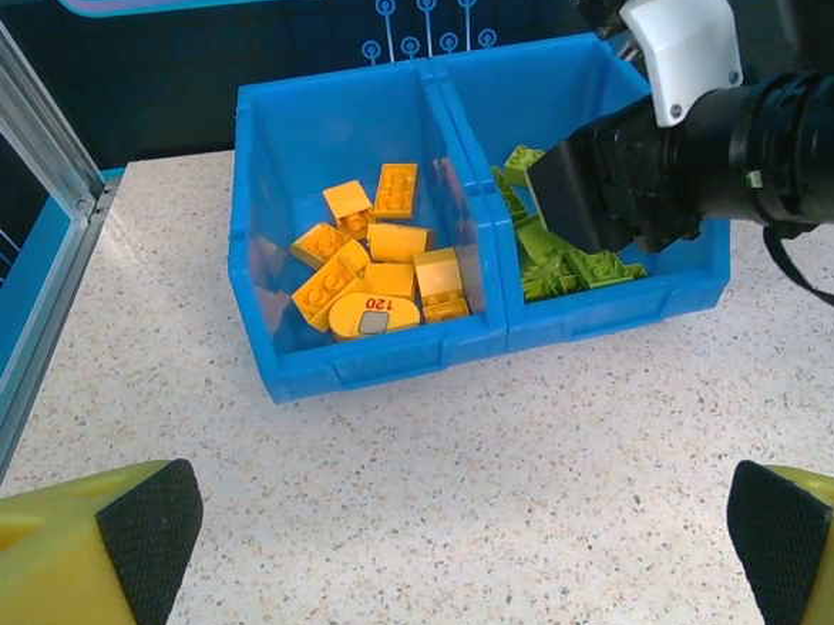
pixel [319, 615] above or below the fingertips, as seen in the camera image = below
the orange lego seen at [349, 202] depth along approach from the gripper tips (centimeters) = 36.9
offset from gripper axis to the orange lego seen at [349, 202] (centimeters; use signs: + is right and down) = -9.5, 7.2
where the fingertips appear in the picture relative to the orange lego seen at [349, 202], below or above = below
